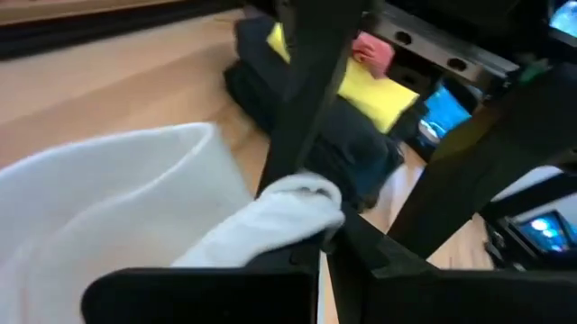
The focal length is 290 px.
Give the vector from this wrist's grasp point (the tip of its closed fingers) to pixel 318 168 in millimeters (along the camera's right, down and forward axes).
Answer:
(25, -14, 264)

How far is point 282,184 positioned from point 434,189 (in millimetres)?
47

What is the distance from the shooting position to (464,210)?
0.289ft

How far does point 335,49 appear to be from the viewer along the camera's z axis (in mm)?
92

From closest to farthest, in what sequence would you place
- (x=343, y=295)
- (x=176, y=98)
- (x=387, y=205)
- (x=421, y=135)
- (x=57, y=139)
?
(x=343, y=295), (x=57, y=139), (x=176, y=98), (x=387, y=205), (x=421, y=135)

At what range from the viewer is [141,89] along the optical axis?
32.0 cm

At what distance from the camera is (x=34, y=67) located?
264mm

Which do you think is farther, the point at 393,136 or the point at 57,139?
the point at 393,136

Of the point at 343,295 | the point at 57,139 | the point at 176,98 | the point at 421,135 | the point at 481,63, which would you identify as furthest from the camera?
the point at 421,135

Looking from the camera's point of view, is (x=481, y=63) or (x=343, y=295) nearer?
(x=343, y=295)

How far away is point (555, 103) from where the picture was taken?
0.077 meters

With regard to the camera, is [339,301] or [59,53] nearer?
[339,301]

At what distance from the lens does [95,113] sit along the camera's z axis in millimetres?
274

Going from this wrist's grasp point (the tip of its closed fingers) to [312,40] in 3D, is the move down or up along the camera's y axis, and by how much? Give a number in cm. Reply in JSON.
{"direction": "up", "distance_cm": 5.9}

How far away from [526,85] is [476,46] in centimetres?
2.7

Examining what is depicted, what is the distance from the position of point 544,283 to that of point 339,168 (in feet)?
1.084

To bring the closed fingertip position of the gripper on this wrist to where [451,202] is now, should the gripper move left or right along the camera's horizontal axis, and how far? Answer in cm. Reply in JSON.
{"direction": "right", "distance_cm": 3.8}

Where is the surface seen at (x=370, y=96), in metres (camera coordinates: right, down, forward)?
(0.097, -0.083, 0.354)

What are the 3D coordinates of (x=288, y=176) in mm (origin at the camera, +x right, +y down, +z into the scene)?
(-1, 4, 97)

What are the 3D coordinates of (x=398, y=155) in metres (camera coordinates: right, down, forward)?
(0.173, -0.016, 0.473)

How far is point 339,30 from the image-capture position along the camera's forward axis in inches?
3.56

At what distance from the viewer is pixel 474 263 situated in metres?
0.551

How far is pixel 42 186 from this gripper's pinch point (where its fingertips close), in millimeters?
138

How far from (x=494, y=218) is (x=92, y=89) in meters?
0.813

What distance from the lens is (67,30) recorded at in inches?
11.81

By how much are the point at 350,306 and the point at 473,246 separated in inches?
25.30
